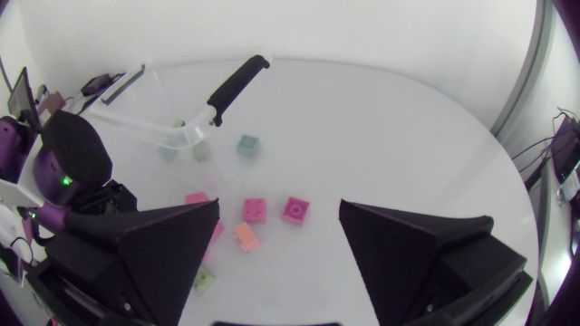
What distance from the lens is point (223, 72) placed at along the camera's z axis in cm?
59.1

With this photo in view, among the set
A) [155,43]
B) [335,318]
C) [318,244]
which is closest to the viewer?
[335,318]

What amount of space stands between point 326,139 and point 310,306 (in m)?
0.285

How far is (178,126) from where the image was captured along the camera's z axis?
39.1 cm

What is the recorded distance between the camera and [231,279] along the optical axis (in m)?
0.233

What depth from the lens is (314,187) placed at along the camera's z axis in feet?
1.039

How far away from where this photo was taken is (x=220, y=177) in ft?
1.120

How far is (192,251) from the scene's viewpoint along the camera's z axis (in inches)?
2.88

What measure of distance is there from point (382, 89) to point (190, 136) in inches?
19.50

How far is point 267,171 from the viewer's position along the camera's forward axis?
343 millimetres

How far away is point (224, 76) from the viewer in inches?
22.51

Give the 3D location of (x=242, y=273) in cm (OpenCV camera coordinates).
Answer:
(-5.2, 16.2, 23.7)

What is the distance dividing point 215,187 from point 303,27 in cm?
50.3

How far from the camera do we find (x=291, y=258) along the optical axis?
24.9cm

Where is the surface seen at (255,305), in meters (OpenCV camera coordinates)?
(-0.034, 0.195, 0.208)

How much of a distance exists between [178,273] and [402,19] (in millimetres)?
672

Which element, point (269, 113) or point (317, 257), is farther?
point (269, 113)

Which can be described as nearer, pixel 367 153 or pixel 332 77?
pixel 367 153

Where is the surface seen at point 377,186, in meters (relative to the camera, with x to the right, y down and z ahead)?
(0.155, 0.054, 0.307)

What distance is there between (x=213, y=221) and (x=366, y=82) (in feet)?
1.756

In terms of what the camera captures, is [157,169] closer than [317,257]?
No

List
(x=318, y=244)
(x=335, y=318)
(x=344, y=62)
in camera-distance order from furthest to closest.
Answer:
(x=344, y=62) > (x=318, y=244) > (x=335, y=318)

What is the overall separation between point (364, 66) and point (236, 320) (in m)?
0.689
